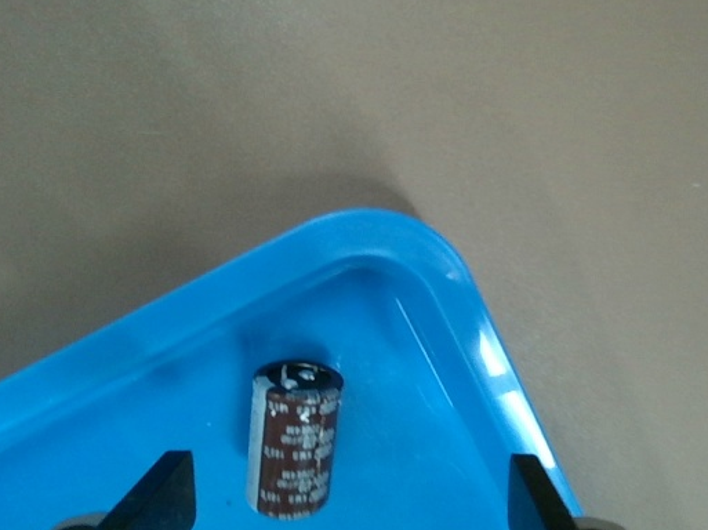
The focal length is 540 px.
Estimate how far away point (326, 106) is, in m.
0.176
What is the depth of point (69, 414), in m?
0.188
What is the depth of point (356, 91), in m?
0.176
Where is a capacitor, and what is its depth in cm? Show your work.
Location: (296, 439)
Endpoints: (289, 520), (299, 361)
Size in pixels = √((299 - 289)² + (520 - 361)²) = 159 px
True size ≈ 5.2 cm
Distance = focal length · true size / size in pixels = 540 · 5.2 / 159 = 17.7 cm
